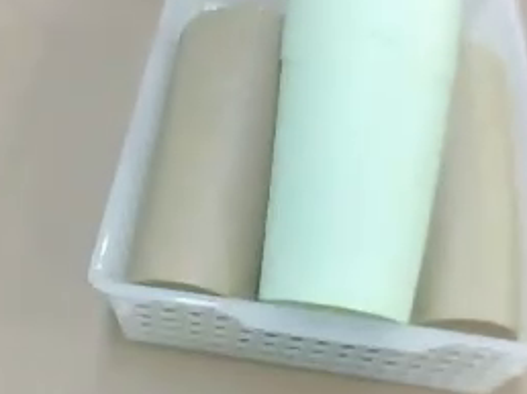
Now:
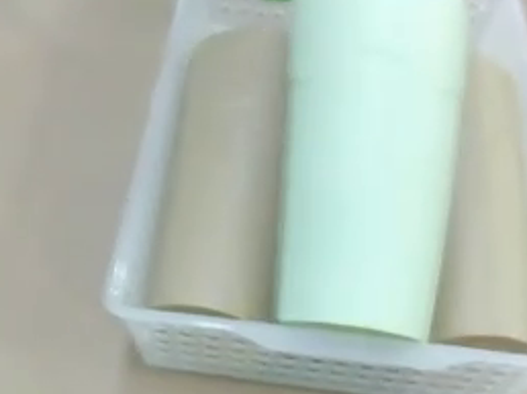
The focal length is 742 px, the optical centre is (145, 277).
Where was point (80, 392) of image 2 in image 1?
[61, 366]
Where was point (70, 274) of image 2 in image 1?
[53, 247]
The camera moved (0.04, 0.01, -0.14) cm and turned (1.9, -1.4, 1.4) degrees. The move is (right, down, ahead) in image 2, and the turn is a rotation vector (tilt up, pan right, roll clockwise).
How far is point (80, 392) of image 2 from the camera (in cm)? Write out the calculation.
Match in image 1: (61, 366)
Lens distortion: small
With the camera's turn undone = (61, 366) rotated by (-1.9, 1.4, -1.4) degrees = (81, 393)
Parallax in x = 81 - 80 = 1 px, too small to triangulate
Depth by eye ≈ 36.7 cm
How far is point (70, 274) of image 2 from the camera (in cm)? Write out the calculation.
Match in image 1: (53, 247)
Lens distortion: small
With the camera's turn undone = (53, 247) rotated by (-1.9, 1.4, -1.4) degrees = (71, 274)
Parallax in x = 71 - 70 = 1 px, too small to triangulate
Depth by eye ≈ 40.7 cm
